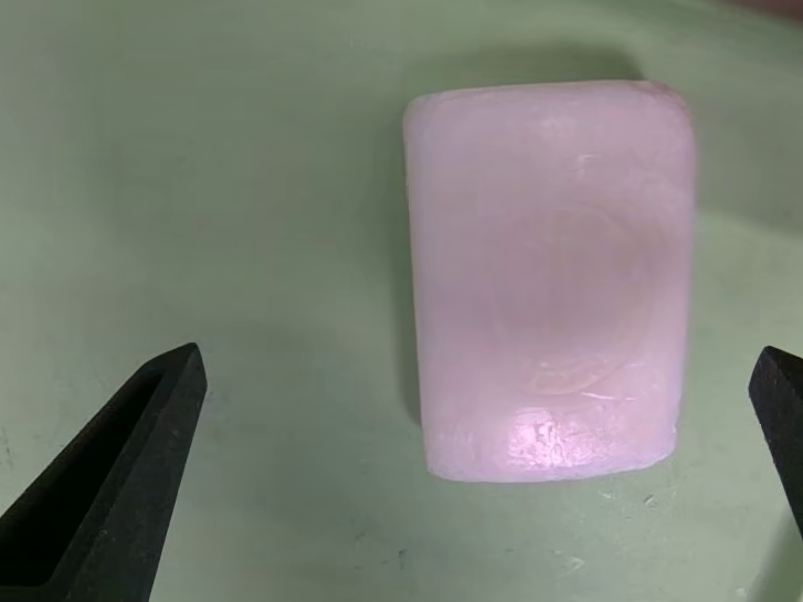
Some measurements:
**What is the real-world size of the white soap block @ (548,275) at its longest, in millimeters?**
It measures roughly 85 millimeters.

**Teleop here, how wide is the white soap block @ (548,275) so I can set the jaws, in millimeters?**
58 millimeters, roughly.

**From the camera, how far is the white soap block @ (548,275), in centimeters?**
Close to 15.1 centimeters.

